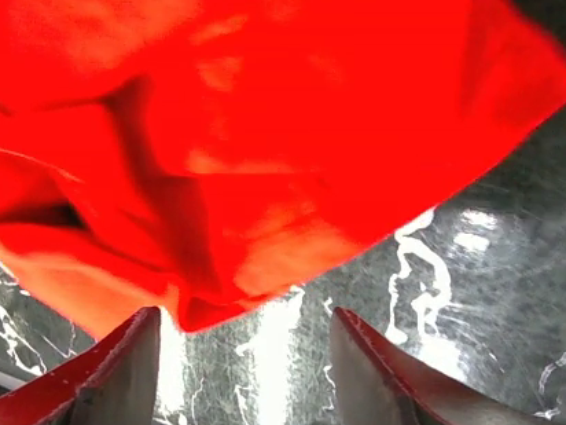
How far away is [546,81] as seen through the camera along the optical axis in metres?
0.137

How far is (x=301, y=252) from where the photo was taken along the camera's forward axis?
17.3 centimetres

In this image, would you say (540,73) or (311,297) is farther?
(311,297)

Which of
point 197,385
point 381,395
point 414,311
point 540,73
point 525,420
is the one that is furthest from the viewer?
point 197,385

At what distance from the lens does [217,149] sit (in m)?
0.162

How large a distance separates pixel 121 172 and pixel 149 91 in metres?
0.026

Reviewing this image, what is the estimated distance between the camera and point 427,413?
0.255ft

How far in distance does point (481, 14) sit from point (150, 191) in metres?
0.105

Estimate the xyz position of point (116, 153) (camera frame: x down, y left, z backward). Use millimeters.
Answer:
(-18, 51, -164)

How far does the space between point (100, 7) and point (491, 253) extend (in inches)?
5.28

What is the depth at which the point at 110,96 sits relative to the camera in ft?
0.530

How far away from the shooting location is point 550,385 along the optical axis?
0.596ft

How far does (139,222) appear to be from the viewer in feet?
0.562

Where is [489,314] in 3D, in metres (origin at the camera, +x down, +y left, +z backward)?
(0.033, -0.068, -0.178)

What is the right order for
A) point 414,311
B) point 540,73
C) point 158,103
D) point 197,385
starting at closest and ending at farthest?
point 540,73
point 158,103
point 414,311
point 197,385

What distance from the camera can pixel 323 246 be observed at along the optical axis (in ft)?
0.558

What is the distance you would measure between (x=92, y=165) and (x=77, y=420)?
0.330 feet

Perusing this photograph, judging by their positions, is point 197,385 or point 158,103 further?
point 197,385

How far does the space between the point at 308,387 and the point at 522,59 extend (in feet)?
0.488

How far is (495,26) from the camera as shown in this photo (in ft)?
0.449

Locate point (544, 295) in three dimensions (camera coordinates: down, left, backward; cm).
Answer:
(2.6, -8.0, -16.8)

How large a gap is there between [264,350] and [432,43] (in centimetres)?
13.9

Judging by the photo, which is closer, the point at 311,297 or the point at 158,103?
the point at 158,103
